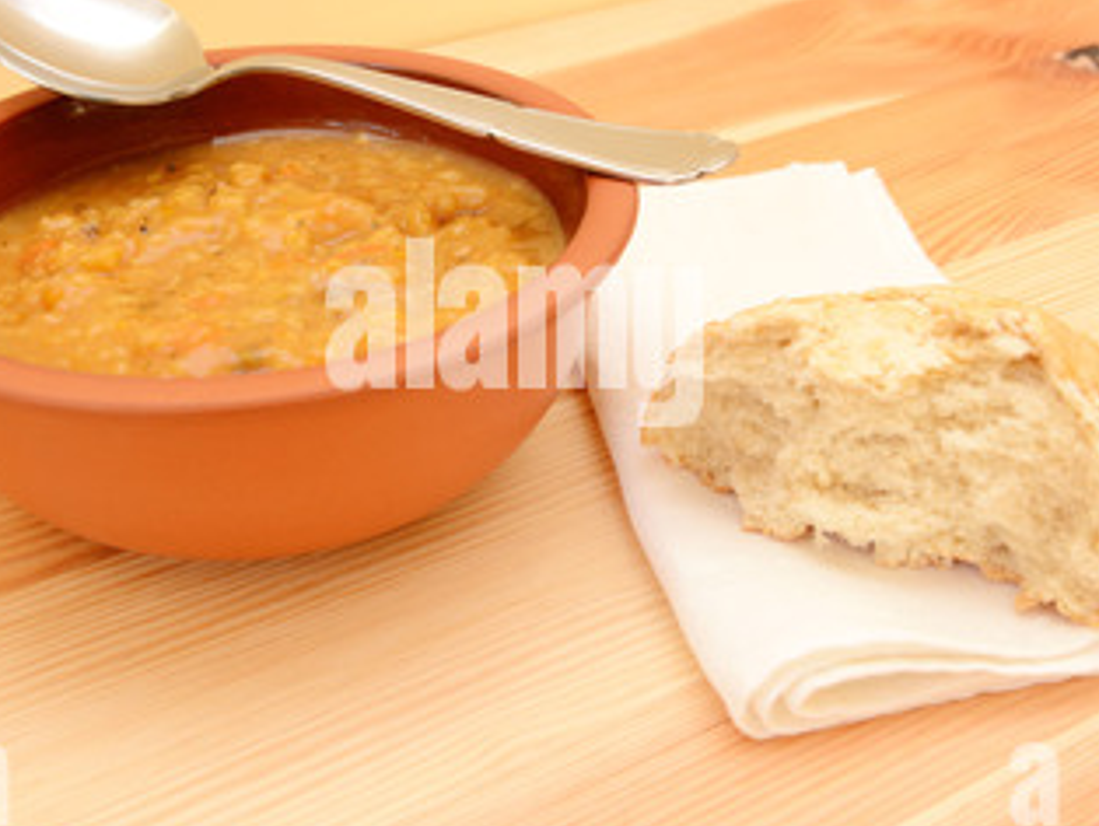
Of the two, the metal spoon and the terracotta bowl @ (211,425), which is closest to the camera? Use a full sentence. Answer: Between the metal spoon and the terracotta bowl @ (211,425), the lens is nearest to the terracotta bowl.
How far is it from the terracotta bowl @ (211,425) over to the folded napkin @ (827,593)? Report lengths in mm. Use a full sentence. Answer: From the terracotta bowl @ (211,425) to the folded napkin @ (827,593) it is 128 mm.
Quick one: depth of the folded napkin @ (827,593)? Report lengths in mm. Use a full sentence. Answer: Measured from the camera, the folded napkin @ (827,593) is 458 mm away.
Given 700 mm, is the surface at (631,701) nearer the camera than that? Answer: Yes
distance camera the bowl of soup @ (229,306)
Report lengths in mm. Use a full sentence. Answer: The bowl of soup @ (229,306) is at a depth of 477 mm.
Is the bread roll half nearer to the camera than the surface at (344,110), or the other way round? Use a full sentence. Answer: When the surface at (344,110) and the bread roll half are compared by distance to the camera, the closer is the bread roll half.
